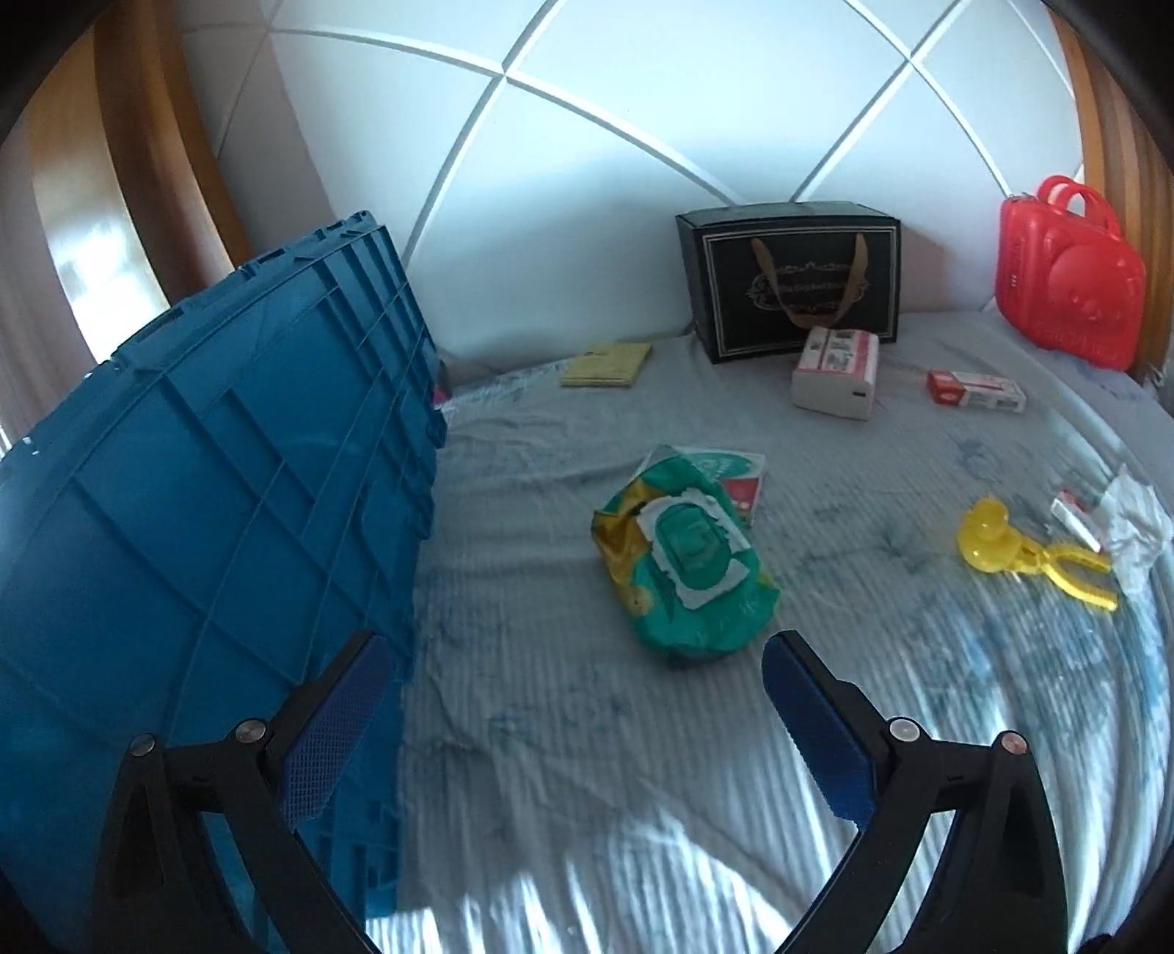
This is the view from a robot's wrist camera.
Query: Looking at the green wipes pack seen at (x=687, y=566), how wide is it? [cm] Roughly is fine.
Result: 10 centimeters
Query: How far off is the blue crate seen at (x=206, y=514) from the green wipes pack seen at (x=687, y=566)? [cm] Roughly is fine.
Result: 28 centimeters
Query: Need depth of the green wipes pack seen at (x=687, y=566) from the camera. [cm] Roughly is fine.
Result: 31 centimeters
